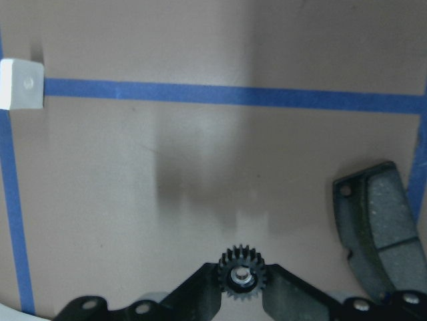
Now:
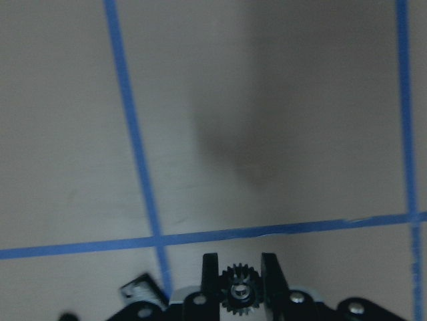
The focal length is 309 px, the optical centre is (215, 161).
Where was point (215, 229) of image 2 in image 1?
out of view
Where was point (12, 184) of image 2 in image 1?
out of view
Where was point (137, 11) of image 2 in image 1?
out of view
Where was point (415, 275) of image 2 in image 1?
out of view
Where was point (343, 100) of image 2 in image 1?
out of view
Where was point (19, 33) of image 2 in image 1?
out of view
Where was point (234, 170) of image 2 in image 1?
out of view
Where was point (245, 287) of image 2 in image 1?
on the gripper
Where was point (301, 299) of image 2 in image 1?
on the gripper
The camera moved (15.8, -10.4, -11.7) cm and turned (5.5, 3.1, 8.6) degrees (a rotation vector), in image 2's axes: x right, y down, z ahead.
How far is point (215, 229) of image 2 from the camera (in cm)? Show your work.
Same point in image 1: out of view, so can't triangulate
Depth by eye ~ 28.8 cm
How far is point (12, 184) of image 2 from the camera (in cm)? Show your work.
Same point in image 1: out of view, so can't triangulate
Depth by eye ~ 28.0 cm
